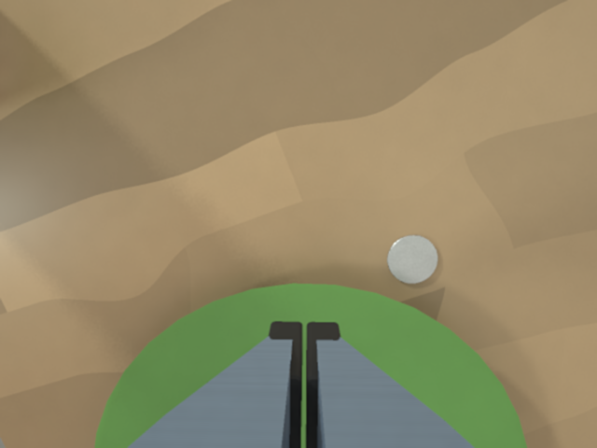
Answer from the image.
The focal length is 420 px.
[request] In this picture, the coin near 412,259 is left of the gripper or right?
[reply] Right.
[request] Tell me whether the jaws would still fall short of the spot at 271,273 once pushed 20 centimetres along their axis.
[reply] No.
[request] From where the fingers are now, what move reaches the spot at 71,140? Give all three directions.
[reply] 10.2 centimetres left, then 6.0 centimetres up, then 7.6 centimetres forward.
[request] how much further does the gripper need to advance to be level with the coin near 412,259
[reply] 7.2 centimetres.
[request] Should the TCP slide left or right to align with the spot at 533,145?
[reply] Right.
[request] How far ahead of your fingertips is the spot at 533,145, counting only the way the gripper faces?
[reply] 7.4 centimetres.
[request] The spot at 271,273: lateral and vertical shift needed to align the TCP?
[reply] 1.5 centimetres left, then 0.0 centimetres up.
